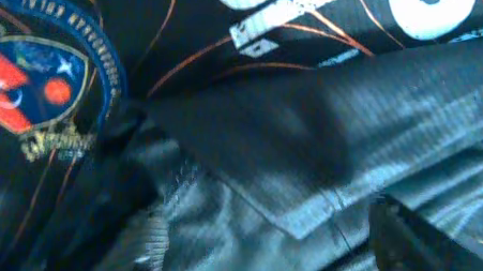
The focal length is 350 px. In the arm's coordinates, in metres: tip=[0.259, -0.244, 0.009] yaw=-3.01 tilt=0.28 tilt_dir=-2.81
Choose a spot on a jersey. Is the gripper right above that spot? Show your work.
Jersey: at (276, 132)
Spot straight below the gripper: (264, 213)
Error right in the picture ~ 0.005 m
Error up in the picture ~ 0.023 m
Picture right, in the arm's axes = (cos(yaw), sin(yaw)) = (cos(-3.01), sin(-3.01)) = (-0.991, -0.131)
Picture up, in the arm's axes = (-sin(yaw), cos(yaw)) = (0.131, -0.991)
Move = error right * picture right + error up * picture up = 0.005 * (-0.991, -0.131) + 0.023 * (0.131, -0.991) = (-0.002, -0.023) m
New position = tip + move = (0.259, -0.244) + (-0.002, -0.023) = (0.257, -0.267) m
Distance to move = sqrt((-0.002)**2 + (-0.023)**2) = 0.023 m
Lined up (within 0.02 m)? 0.023 >= 0.02, so no
